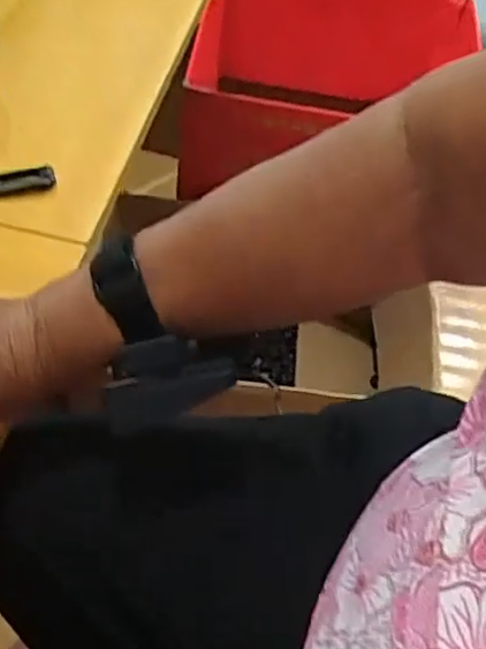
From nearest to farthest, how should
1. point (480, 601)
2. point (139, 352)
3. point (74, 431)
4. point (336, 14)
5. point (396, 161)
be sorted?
point (480, 601) < point (396, 161) < point (139, 352) < point (74, 431) < point (336, 14)

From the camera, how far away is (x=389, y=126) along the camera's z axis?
1.030 feet

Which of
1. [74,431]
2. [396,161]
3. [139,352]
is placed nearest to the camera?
[396,161]

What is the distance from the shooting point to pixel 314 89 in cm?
118.9

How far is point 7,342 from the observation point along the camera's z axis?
1.145 ft

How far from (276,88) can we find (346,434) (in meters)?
0.885

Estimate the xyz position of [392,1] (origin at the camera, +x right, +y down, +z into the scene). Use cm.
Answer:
(20.8, -45.6, 108.1)

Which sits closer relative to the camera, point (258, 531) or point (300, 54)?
point (258, 531)

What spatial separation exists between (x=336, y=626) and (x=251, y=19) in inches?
38.07

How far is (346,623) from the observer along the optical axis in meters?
0.295

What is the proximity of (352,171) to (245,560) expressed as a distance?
0.712 feet

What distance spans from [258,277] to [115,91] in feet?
2.241

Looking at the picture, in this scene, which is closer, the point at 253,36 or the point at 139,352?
the point at 139,352

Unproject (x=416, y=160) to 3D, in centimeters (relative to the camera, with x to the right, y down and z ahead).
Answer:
(7.1, -6.7, 30.7)

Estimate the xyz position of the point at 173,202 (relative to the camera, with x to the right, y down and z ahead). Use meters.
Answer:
(-0.094, -0.160, 0.942)

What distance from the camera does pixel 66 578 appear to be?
1.254 ft

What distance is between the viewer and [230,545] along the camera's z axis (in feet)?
1.273

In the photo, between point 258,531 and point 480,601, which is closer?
point 480,601

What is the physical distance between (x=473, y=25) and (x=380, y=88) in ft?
0.534

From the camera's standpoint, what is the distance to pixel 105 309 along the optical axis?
34.9 centimetres

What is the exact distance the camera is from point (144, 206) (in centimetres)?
95.0

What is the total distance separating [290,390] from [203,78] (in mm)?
609

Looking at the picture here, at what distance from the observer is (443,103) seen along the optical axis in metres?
0.302
